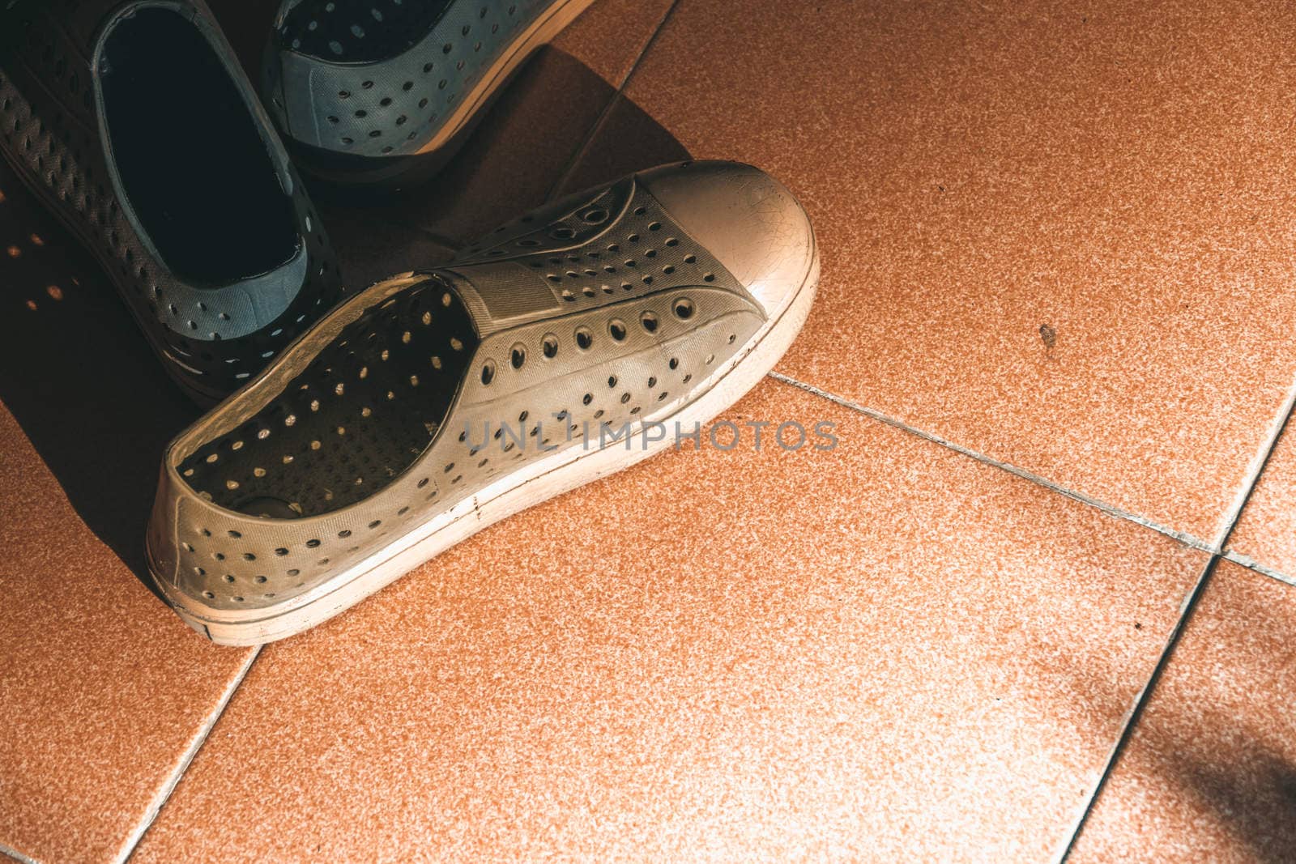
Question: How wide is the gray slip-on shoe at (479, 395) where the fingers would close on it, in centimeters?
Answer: 9.0 centimeters

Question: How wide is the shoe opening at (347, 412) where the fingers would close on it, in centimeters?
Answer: 5.7 centimeters

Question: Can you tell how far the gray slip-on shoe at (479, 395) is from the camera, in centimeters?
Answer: 41.8 centimeters

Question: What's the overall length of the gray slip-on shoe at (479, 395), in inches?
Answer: 10.3 inches

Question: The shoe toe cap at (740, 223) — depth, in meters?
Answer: 0.469 meters

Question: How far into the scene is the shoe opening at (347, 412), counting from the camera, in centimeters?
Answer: 43.9 centimeters

